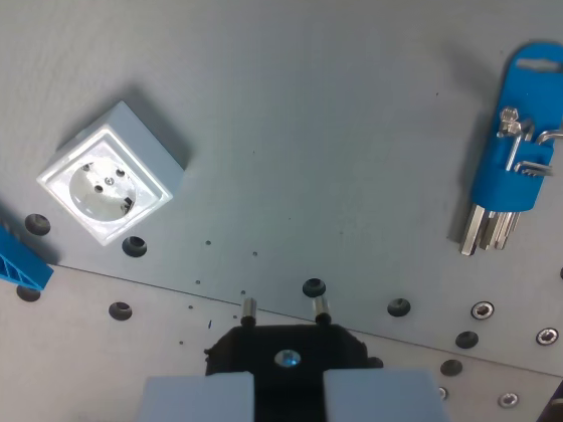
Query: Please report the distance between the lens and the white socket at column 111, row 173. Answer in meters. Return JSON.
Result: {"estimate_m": 0.392}
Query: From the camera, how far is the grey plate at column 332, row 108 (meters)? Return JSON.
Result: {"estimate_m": 0.410}
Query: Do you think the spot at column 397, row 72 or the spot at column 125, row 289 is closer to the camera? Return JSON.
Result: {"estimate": "spot at column 397, row 72"}
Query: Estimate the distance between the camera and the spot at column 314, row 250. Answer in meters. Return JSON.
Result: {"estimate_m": 0.458}
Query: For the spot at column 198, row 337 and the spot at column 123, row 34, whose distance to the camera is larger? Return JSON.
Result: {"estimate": "spot at column 198, row 337"}
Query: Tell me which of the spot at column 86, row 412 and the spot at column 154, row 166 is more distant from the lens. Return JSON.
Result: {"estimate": "spot at column 86, row 412"}
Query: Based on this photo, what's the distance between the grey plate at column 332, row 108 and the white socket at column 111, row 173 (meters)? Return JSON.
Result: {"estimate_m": 0.148}
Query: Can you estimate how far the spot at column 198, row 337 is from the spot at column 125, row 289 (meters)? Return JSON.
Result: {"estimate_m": 0.069}
